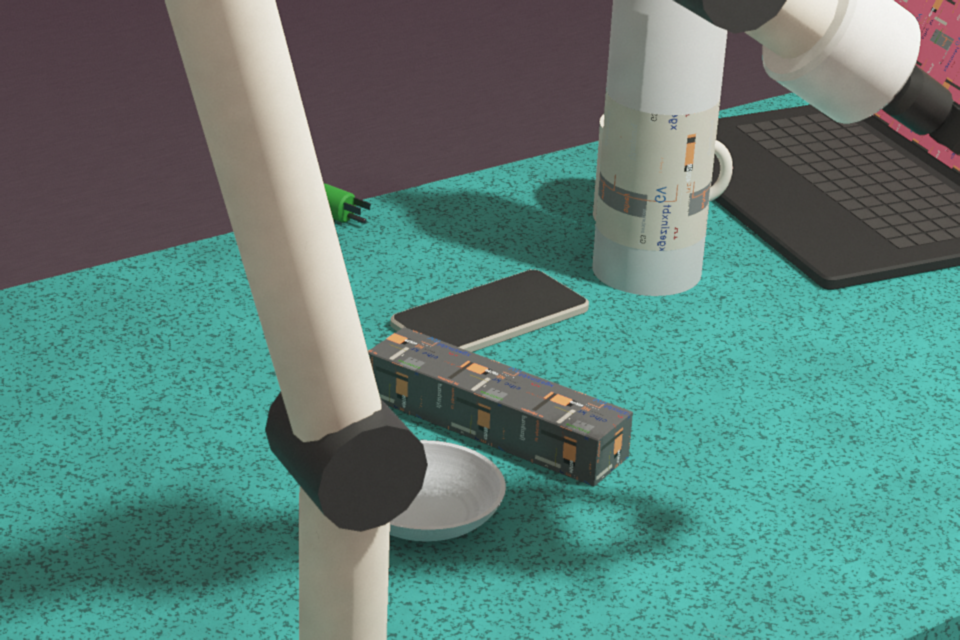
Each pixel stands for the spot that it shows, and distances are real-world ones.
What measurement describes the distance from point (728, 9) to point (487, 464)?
40.4cm

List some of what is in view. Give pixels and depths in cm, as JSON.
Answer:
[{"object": "phone", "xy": [494, 311], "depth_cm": 161.5}, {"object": "charger", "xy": [345, 205], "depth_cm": 174.2}]

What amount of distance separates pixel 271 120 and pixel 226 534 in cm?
45.4

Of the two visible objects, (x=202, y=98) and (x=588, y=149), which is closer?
(x=202, y=98)

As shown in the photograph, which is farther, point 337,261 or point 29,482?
point 29,482

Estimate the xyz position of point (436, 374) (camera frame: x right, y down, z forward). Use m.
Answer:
(-0.030, 0.038, 1.469)

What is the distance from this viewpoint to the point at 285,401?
1.077 meters

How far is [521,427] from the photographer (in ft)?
4.714

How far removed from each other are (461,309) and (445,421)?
6.37 inches

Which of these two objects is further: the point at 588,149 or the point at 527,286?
the point at 588,149

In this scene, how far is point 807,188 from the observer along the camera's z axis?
1.828 m

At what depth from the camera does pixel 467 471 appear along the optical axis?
1.404 meters

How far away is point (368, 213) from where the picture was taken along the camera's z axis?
69.85 inches

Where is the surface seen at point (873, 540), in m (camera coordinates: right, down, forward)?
(0.258, 0.144, 1.380)

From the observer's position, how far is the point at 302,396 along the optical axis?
106.1 cm

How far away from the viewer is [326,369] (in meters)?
1.049

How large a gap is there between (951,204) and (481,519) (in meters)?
0.662

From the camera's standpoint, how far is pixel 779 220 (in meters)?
1.769
